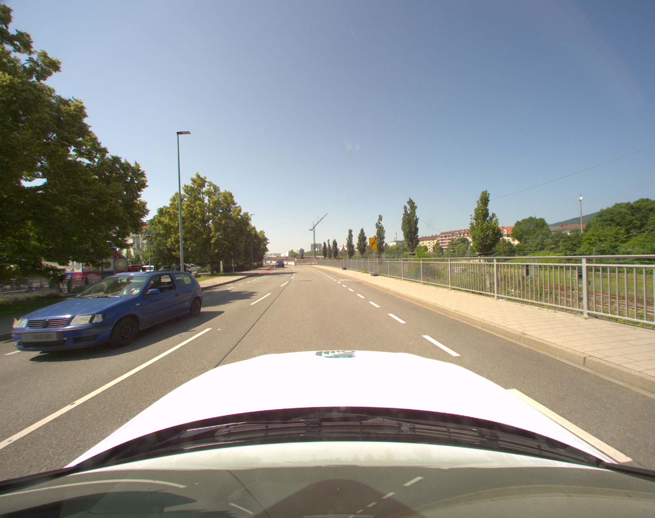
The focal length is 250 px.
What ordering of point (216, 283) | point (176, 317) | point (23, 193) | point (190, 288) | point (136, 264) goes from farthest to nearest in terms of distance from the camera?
point (136, 264), point (216, 283), point (23, 193), point (190, 288), point (176, 317)

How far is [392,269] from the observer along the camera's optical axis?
16.9 metres

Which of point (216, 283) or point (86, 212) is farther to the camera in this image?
point (216, 283)

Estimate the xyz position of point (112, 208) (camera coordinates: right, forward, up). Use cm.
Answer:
(-856, 953, 189)

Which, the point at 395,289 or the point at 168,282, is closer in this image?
the point at 168,282

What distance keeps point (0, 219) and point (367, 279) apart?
54.5ft

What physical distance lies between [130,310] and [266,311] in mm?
3233

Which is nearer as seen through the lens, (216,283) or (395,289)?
(395,289)

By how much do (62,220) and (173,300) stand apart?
9.22 meters

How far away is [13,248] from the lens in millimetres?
10435

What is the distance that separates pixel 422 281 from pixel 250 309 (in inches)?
342

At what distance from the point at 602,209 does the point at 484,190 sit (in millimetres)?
99649

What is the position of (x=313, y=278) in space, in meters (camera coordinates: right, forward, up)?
(-1.58, 20.75, -1.71)

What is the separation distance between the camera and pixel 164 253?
1328 inches

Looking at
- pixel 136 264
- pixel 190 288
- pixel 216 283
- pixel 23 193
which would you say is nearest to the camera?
pixel 190 288

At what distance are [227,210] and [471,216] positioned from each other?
84.0 ft

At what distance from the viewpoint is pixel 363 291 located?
11273 millimetres

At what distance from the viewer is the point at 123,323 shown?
468cm

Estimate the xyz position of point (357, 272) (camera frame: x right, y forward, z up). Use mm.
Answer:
(2512, 24579, -1467)

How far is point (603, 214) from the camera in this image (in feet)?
242

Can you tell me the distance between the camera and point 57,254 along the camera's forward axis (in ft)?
30.8

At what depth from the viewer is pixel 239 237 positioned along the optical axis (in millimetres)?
30458

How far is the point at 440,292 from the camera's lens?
9427mm
